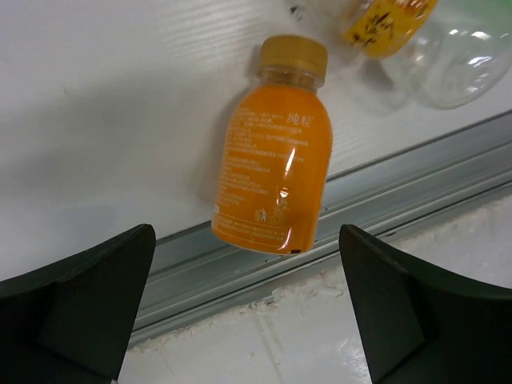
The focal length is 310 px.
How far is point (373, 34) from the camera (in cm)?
16.5
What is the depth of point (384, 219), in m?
0.268
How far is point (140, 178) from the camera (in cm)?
20.6
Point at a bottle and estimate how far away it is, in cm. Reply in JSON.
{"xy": [278, 146], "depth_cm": 15.9}
